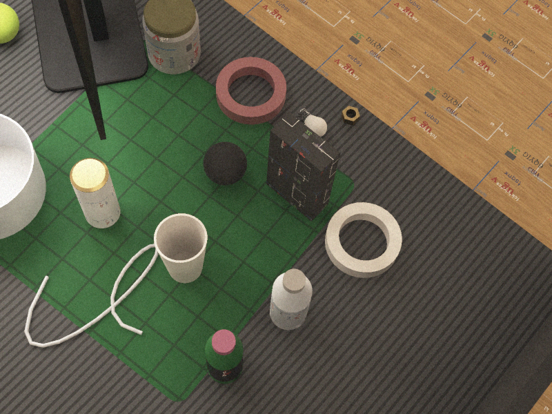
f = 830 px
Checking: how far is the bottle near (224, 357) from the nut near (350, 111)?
486 mm

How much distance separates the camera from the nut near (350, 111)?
1339 mm

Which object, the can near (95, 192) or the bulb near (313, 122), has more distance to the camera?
the bulb

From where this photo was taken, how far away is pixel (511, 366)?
1182 mm

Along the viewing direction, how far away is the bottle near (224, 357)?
1054 mm

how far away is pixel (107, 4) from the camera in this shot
1402 mm

